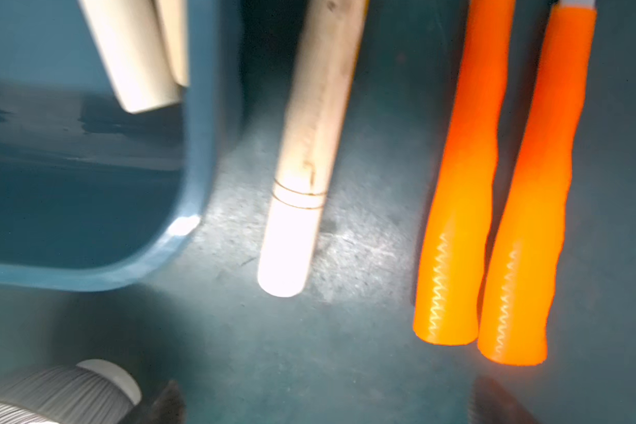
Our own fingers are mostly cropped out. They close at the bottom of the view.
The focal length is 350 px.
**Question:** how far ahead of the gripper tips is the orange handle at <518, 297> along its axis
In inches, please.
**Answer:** 2.2 inches forward.

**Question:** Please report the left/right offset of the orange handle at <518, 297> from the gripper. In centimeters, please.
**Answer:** Close to 8.6 centimeters to the right.

